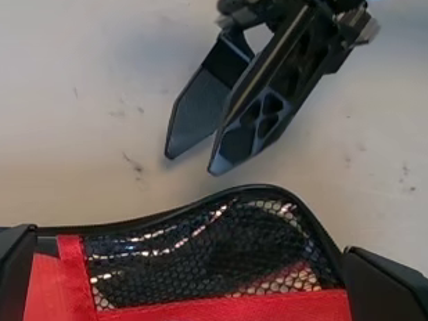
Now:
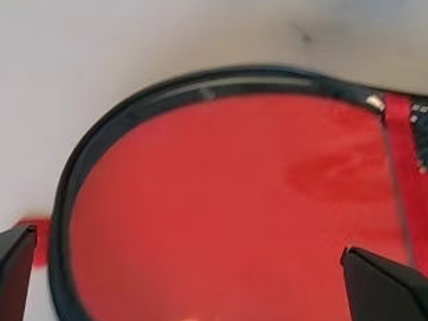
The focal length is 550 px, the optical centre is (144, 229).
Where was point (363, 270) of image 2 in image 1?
on the gripper
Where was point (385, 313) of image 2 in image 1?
on the gripper
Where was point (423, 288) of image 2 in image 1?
on the gripper
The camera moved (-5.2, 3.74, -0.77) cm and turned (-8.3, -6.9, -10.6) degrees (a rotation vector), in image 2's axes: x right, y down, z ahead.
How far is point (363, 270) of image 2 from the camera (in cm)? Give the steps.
Same point in image 1: it moves with the camera, so can't triangulate
Depth by eye ≈ 11.7 cm
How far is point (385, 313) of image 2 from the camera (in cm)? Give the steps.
Same point in image 1: it moves with the camera, so can't triangulate
Depth by eye ≈ 10.6 cm
